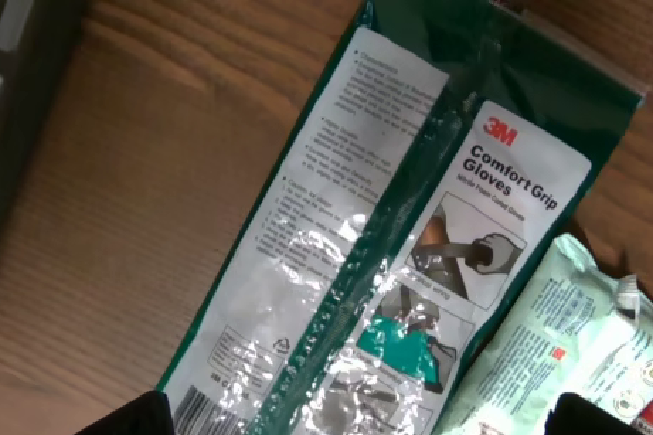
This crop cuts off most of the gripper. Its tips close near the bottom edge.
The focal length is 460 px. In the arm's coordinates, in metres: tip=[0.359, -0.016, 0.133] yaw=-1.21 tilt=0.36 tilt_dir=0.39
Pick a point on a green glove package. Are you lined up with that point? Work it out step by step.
Green glove package: pixel (458, 132)
Going straight down, the gripper lands at: (356, 299)
Gap right in the image ≈ 0.046 m
Gap up in the image ≈ 0.079 m
Image right, in the arm's axes = (cos(yaw), sin(yaw)) = (cos(-1.21), sin(-1.21)) = (0.353, -0.936)
Image up, in the arm's axes = (-sin(yaw), cos(yaw)) = (0.936, 0.353)
Move = gap right · image right + gap up · image up = 0.046 · (0.353, -0.936) + 0.079 · (0.936, 0.353) = (0.090, -0.015) m
Goal = tip + move = (0.359, -0.016) + (0.090, -0.015) = (0.449, -0.031) m
Length of the move = √(0.090² + (-0.015)²) = 0.091 m
Lined up (within 0.02 m)? 0.091 ≥ 0.02, so no
